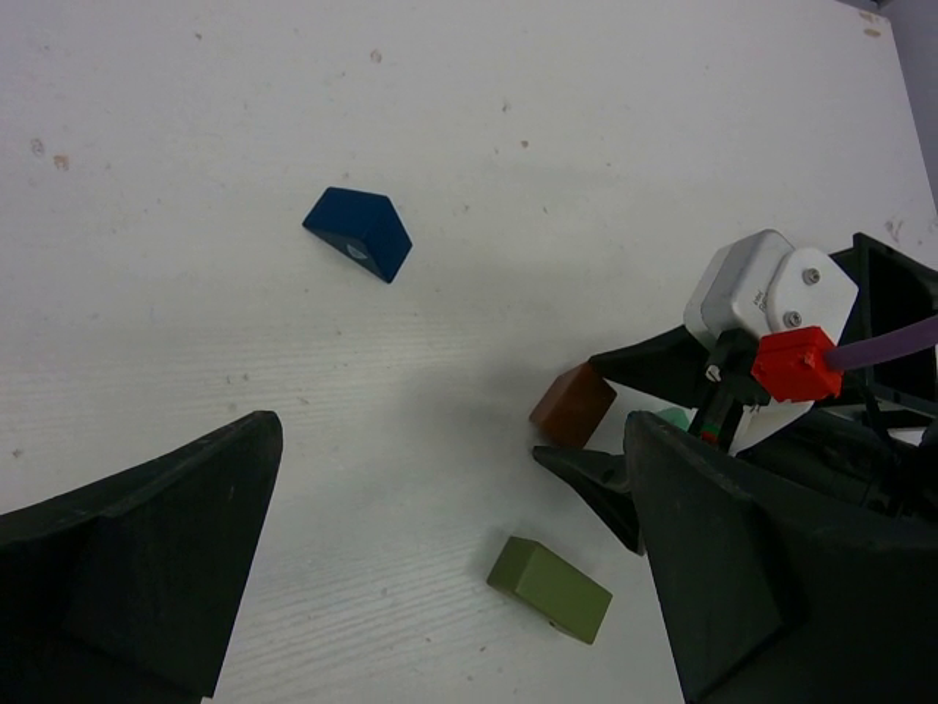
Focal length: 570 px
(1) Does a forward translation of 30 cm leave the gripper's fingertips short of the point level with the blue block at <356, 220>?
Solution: nope
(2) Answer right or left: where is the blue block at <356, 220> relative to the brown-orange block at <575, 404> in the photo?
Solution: left
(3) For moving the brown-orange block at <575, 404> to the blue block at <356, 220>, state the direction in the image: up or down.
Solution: up
